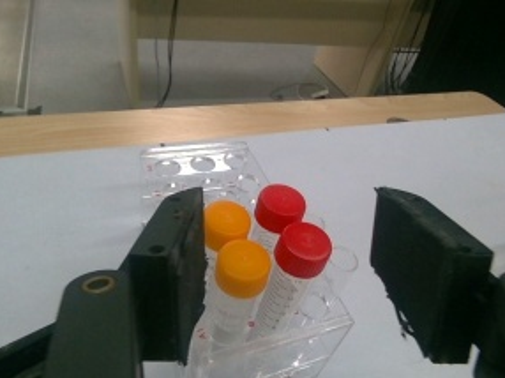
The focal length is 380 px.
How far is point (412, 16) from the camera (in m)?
1.658
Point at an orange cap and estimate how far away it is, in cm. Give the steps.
Pixel: (244, 260)
Opposite edges: (243, 241), (243, 297)
Size in the image = 297 - 241 = 56 px
Physical size ≈ 2.1 cm
Distance from the camera = focal length × physical size / size in the image = 380 × 2.1 / 56 = 14.2 cm
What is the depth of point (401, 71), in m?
1.784
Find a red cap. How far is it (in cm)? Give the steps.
Pixel: (304, 244)
Opposite edges: (290, 274), (314, 227)
Size in the image = √((314 - 290)² + (274 - 227)²) = 53 px
Physical size ≈ 2.1 cm
Distance from the camera = focal length × physical size / size in the image = 380 × 2.1 / 53 = 15.1 cm
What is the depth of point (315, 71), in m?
2.245
